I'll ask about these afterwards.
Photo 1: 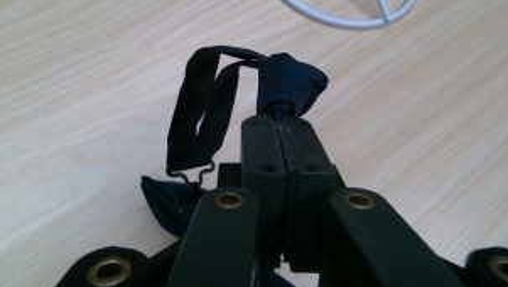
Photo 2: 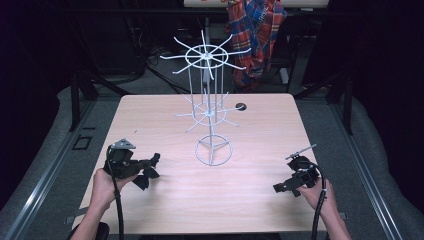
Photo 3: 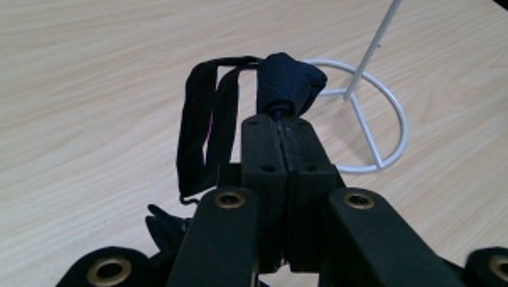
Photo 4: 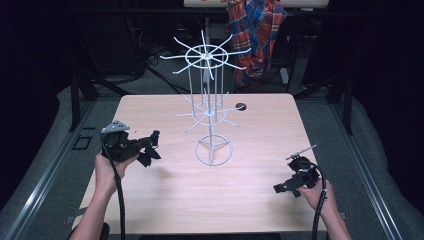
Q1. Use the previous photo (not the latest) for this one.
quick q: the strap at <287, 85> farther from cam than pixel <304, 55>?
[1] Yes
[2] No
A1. 2

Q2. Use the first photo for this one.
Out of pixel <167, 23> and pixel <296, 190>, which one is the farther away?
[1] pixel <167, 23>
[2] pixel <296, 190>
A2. 1

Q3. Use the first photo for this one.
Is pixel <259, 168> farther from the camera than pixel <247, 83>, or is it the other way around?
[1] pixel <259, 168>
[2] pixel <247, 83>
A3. 2

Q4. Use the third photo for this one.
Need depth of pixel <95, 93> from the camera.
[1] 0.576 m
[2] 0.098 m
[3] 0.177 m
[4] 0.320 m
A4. 4

